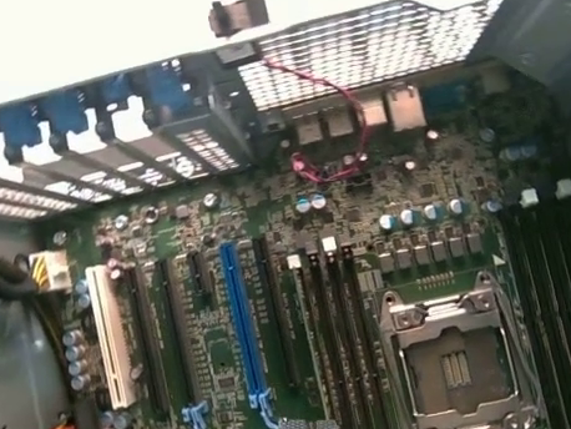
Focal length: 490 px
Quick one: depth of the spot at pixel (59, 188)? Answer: Somewhere near 0.257 metres.
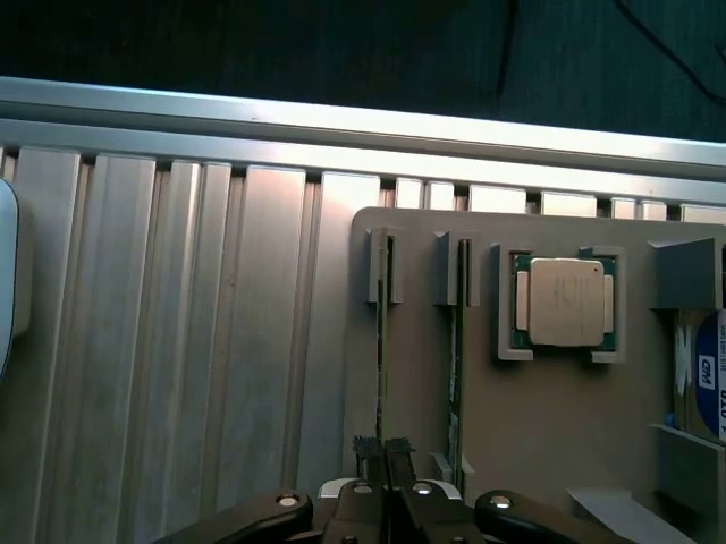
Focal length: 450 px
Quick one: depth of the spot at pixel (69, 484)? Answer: Somewhere near 0.223 metres.
